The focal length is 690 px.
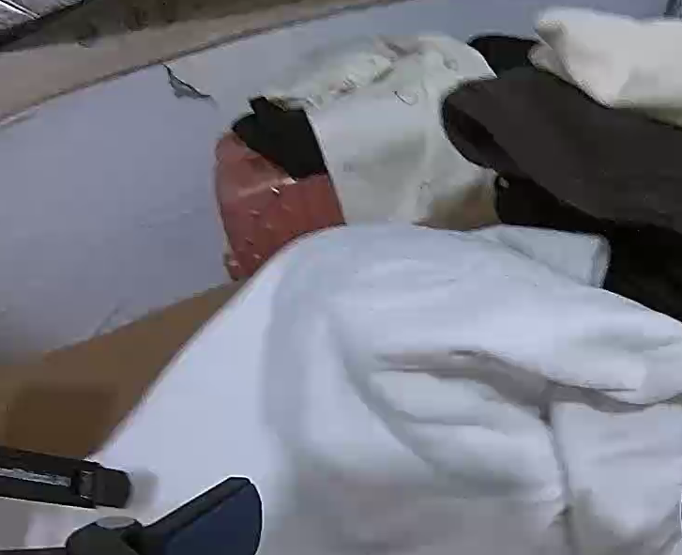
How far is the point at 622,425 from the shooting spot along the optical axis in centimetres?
23.5

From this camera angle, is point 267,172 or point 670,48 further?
point 267,172

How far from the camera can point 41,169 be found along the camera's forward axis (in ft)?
2.999

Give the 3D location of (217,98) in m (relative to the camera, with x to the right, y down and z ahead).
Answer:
(-0.173, -0.242, 0.930)

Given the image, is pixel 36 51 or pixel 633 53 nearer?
pixel 633 53

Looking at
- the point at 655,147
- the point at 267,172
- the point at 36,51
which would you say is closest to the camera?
the point at 655,147

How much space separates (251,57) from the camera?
3.008 feet

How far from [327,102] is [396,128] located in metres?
0.081

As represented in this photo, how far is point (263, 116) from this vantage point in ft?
2.473

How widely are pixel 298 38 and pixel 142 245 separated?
361 millimetres

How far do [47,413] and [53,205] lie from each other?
57.1 centimetres

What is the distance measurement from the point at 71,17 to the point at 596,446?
0.856 metres

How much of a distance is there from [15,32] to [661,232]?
0.857 meters

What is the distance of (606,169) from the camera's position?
30.1 centimetres

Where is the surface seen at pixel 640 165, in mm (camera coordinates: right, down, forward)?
(129, -51, 285)

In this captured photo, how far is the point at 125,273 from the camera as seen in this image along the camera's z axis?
99.8cm

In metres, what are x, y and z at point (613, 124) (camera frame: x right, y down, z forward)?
(0.123, -0.072, 0.302)

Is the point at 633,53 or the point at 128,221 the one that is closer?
the point at 633,53

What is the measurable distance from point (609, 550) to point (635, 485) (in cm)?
2.7

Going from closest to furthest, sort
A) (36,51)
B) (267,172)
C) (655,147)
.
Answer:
1. (655,147)
2. (267,172)
3. (36,51)

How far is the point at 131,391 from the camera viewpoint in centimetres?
43.6

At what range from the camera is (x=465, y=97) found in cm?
39.4

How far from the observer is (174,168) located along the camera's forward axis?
956 millimetres
